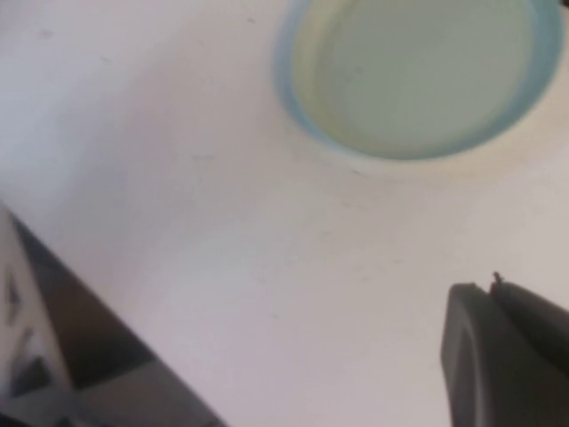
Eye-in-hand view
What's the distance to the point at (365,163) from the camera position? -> 38.1 cm
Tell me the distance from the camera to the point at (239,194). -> 40.4 cm
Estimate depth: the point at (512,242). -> 34.7 cm
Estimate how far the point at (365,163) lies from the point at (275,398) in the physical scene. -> 17.2 cm
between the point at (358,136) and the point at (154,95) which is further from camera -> the point at (154,95)
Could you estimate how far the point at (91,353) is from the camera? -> 40.1 cm
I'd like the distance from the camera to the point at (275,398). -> 35.3 cm
